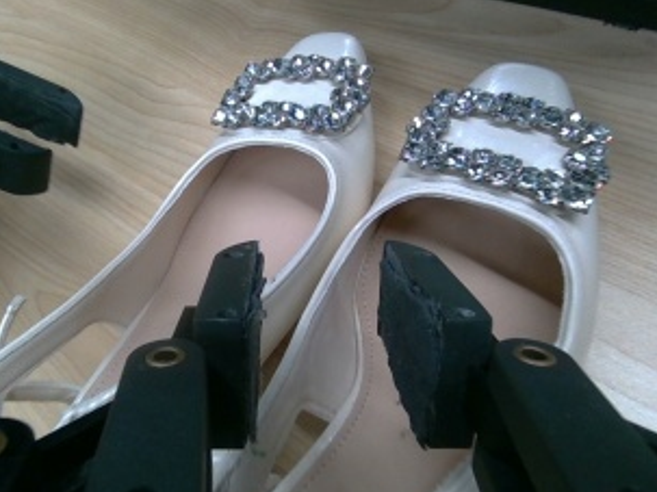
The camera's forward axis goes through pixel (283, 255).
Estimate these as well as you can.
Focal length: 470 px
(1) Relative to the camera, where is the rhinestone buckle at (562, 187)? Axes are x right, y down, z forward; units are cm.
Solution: (7.7, -1.9, 12.9)
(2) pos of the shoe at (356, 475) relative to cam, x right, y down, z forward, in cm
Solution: (2.5, 7.5, 15.9)
